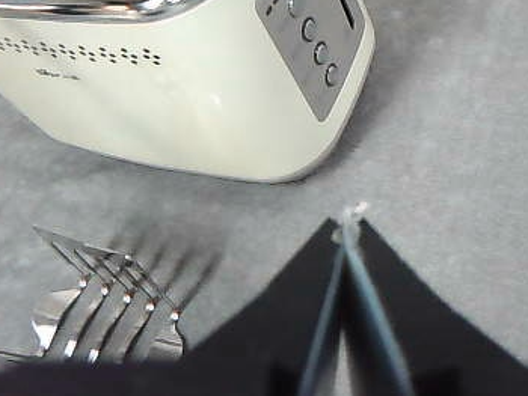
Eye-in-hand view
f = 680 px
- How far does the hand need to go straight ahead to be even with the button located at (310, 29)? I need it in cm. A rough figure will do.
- about 25 centimetres
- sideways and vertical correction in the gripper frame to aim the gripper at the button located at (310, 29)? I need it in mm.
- 24 millimetres left, 26 millimetres down
